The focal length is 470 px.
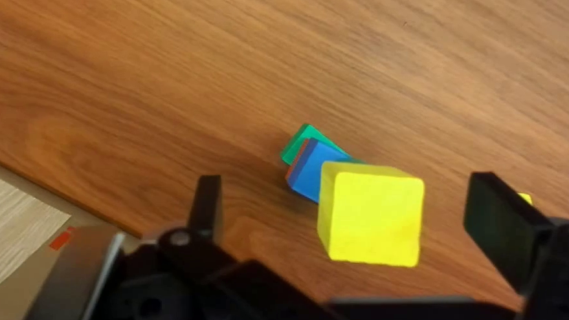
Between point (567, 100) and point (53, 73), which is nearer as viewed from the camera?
point (53, 73)

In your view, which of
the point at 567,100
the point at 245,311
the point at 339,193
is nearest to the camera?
the point at 245,311

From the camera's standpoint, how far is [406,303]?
0.10 meters

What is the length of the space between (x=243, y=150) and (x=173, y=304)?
25.3 cm

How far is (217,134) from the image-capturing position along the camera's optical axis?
0.36m

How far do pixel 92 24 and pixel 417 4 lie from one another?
0.25 meters

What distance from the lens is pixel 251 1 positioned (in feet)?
1.16

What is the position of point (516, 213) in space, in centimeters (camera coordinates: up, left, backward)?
(-1.5, -6.5, -13.7)

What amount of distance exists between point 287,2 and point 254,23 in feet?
0.10

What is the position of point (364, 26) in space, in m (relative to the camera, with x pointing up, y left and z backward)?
(0.102, -0.061, -0.360)

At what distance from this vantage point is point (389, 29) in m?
0.36

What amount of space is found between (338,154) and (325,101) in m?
0.12

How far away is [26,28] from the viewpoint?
13.59 inches

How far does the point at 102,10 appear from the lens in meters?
0.35

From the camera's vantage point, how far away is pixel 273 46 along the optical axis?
0.36 m

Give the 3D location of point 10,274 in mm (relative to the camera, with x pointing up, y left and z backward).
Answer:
(-70, 167, -286)

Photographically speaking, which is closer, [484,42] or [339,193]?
[339,193]

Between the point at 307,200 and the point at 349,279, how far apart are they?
7.2cm

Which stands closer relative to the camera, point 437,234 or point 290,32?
point 290,32

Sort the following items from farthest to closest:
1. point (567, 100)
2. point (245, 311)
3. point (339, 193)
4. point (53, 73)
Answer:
point (567, 100)
point (53, 73)
point (339, 193)
point (245, 311)

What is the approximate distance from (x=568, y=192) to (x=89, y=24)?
1.289 feet

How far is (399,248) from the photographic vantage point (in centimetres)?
16.2

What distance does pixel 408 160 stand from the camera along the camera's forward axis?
0.37 metres
